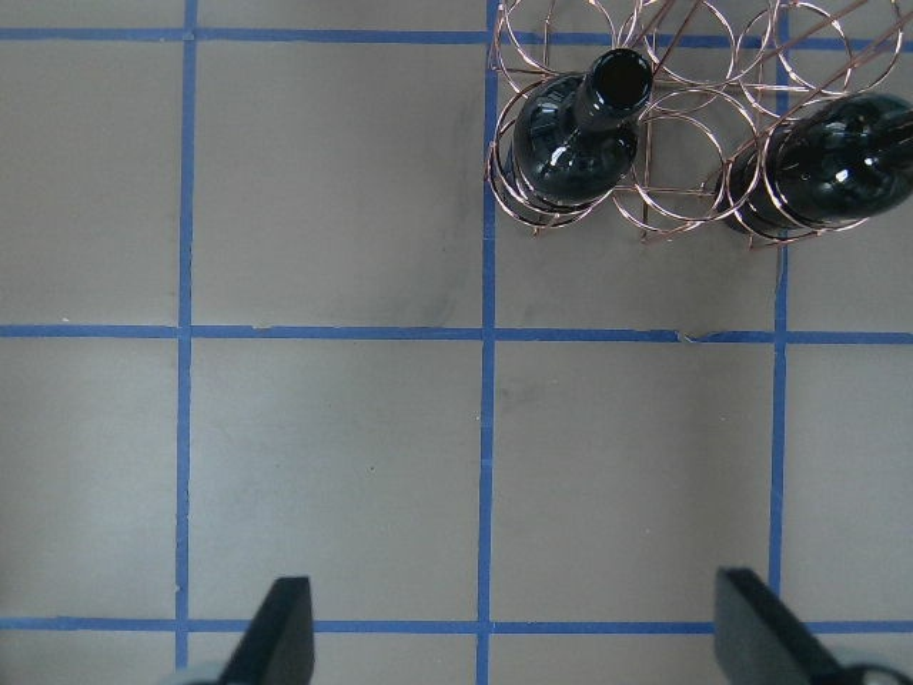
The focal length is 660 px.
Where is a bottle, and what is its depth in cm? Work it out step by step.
Location: (838, 163)
Edge pixels: (818, 110), (834, 226)
Size in pixels = sqrt((834 - 818)^2 + (226 - 110)^2) = 117 px
Physical size ≈ 7.0 cm
Depth = focal length * physical size / size in pixels = 660 * 7.0 / 117 = 39.5 cm
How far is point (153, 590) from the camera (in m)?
0.533
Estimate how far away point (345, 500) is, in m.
0.534
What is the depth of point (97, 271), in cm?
52.9
